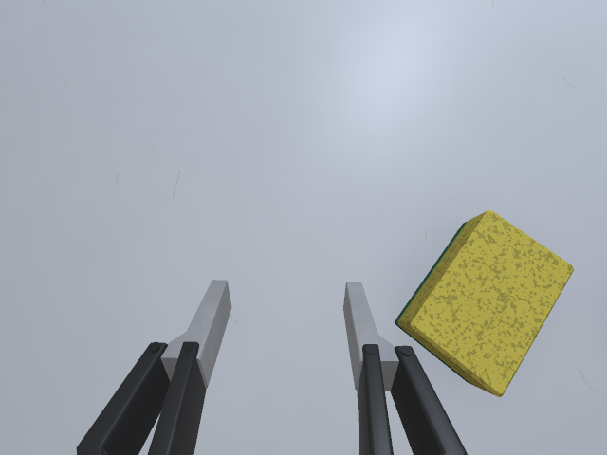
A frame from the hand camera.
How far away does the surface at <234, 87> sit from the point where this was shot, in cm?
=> 25.2 centimetres from the camera.
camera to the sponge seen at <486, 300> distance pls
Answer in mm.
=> It's 174 millimetres away.
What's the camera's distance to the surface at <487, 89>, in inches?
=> That's 10.0 inches.
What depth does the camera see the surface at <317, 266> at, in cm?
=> Somewhere near 21.2 centimetres.
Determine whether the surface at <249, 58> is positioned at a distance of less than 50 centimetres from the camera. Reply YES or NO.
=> YES
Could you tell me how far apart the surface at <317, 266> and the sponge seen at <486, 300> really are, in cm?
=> Looks like 10.8 centimetres.
